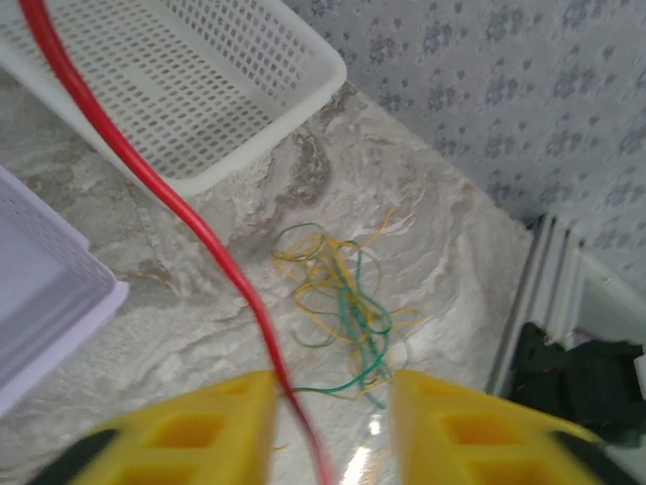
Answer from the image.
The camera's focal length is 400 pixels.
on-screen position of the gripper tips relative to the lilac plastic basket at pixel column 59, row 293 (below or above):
Below.
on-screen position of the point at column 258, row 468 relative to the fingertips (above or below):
Below.
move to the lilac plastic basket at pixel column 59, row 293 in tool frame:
8.9 in to the left / 4.1 in down / 7.9 in forward.
